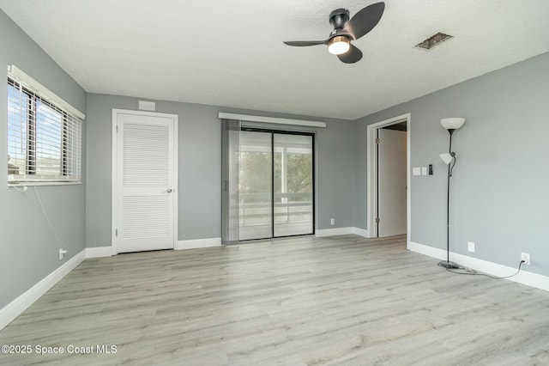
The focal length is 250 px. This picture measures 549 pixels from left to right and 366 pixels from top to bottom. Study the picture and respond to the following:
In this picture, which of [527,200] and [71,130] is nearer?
[527,200]

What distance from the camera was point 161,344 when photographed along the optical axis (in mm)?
1723

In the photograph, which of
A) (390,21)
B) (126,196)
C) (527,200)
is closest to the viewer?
(390,21)

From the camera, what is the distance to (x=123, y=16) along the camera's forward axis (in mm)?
2018

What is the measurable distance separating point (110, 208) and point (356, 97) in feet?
13.8

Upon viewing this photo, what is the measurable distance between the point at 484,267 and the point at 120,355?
12.8ft

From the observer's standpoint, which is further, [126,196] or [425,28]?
[126,196]

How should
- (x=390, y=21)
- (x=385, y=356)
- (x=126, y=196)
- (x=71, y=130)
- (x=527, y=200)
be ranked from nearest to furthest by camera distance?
1. (x=385, y=356)
2. (x=390, y=21)
3. (x=527, y=200)
4. (x=71, y=130)
5. (x=126, y=196)

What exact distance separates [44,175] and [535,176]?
5126 millimetres

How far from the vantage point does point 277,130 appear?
482 centimetres

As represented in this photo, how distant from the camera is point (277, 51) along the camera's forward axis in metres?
2.53

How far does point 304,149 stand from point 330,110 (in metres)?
0.91

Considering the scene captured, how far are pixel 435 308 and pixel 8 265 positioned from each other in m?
3.60

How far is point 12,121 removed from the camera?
2.05 metres

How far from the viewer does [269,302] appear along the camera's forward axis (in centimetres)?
233

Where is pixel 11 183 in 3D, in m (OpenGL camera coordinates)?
(-2.15, 0.00, -2.03)

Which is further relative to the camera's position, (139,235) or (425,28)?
(139,235)

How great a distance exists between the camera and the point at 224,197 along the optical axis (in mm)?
4332

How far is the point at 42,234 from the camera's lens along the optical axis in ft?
8.16

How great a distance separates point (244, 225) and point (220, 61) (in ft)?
9.42

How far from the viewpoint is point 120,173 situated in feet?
12.6

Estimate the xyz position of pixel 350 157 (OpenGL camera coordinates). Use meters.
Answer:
(1.64, 0.55, -5.38)

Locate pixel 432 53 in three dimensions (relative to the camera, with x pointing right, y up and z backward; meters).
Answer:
(1.65, 1.34, -2.58)
